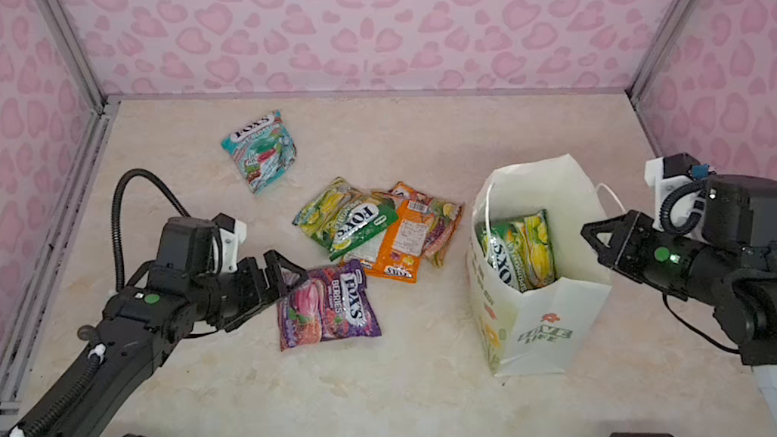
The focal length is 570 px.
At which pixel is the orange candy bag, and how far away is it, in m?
(422, 227), 0.964 m
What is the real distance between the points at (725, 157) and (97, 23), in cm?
120.4
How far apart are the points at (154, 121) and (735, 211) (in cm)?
101.2
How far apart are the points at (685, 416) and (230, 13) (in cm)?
100.5
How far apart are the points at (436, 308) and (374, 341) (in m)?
0.117
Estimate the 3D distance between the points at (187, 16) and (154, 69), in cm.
16.4
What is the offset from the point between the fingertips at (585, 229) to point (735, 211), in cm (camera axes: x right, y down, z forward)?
4.8, -4.6, -19.5
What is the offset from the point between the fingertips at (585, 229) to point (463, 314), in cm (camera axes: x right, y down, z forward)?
-10.3, 17.1, 21.5
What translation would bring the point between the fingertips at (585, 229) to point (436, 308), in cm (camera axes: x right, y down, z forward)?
-14.5, 16.4, 22.5
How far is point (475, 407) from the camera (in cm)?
82.9
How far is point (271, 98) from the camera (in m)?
1.244
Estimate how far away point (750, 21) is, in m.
0.949
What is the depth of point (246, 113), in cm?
119.8
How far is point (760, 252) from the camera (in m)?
0.485
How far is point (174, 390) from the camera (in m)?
0.844
